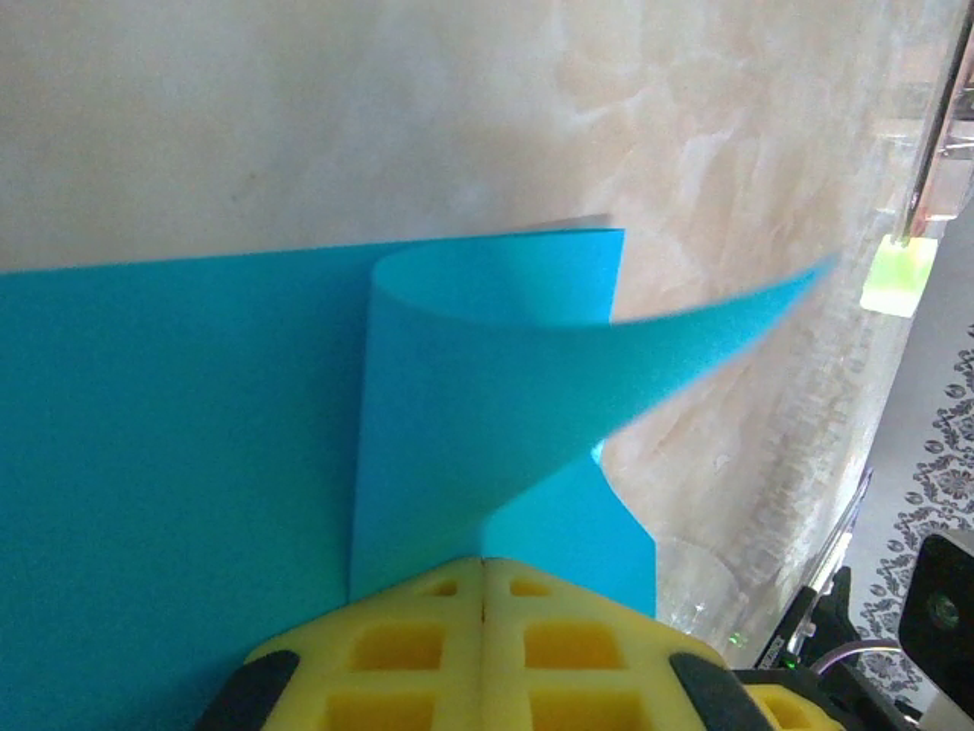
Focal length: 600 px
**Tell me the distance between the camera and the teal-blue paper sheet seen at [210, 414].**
54 millimetres

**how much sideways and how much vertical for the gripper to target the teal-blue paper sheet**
left 25 millimetres, then up 45 millimetres

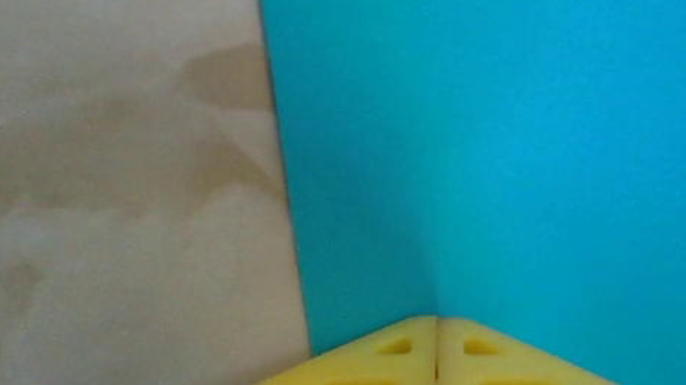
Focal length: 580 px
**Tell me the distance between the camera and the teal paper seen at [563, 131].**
98 millimetres

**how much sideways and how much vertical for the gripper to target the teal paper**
right 22 millimetres, then up 30 millimetres

